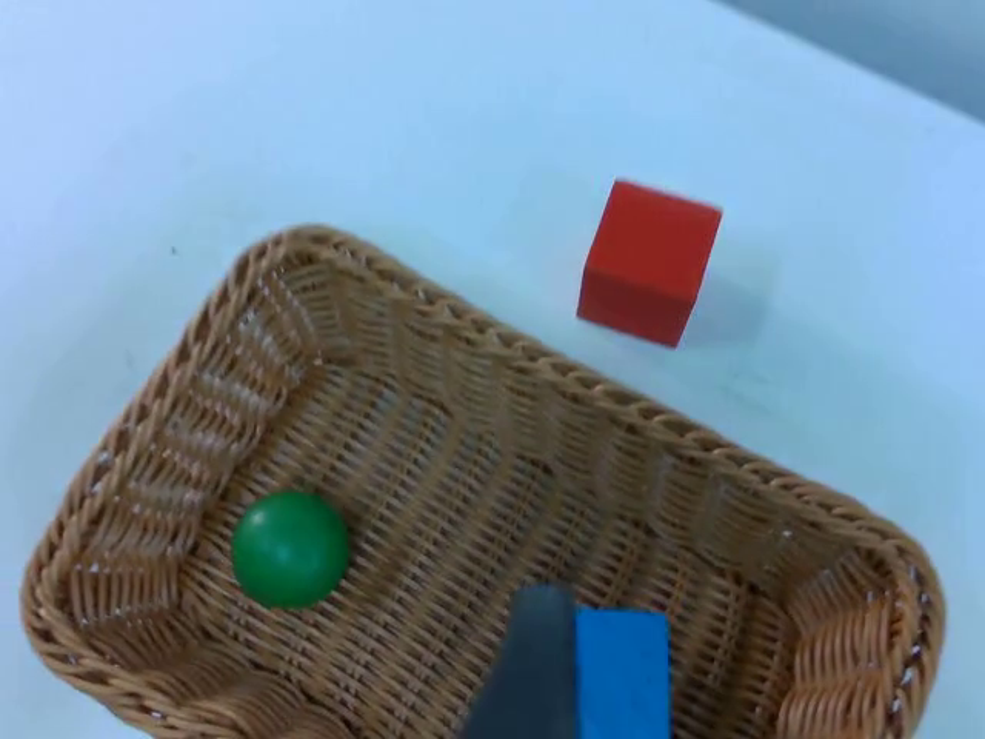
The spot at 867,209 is 0 cm above the table.
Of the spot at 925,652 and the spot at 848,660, the spot at 848,660 is lower.
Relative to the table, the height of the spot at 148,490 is 3 cm.
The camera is 39 cm above the table.
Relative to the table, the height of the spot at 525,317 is 0 cm.
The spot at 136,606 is 2 cm above the table.
